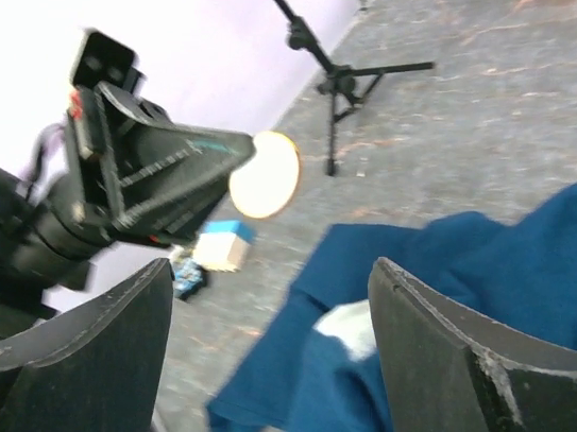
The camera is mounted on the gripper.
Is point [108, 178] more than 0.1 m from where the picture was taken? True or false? True
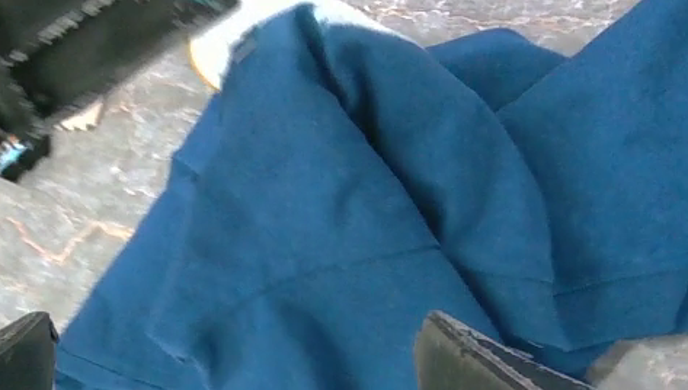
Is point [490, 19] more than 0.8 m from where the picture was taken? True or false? False
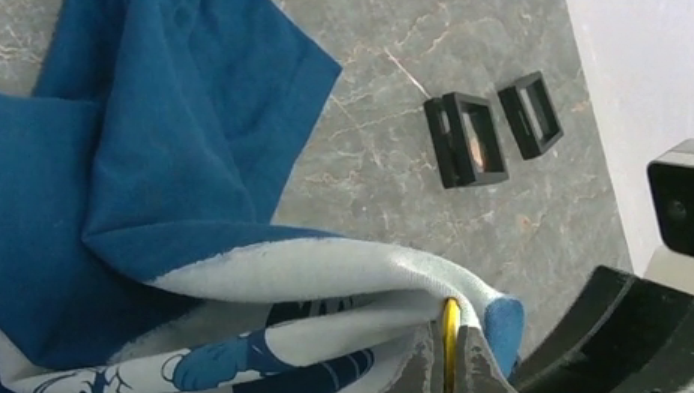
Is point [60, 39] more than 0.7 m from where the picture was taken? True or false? False
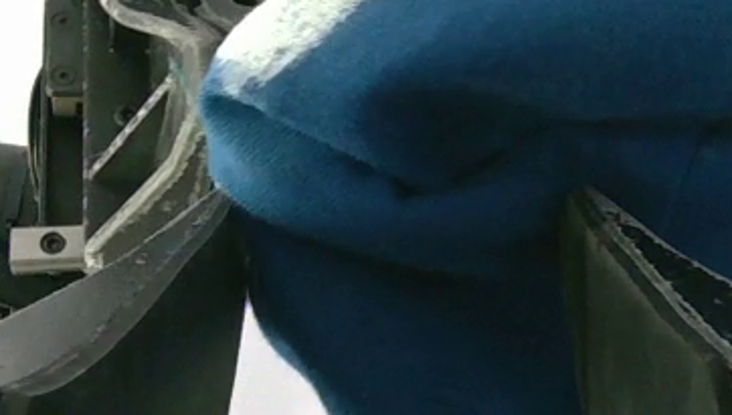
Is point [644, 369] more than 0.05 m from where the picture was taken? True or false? True
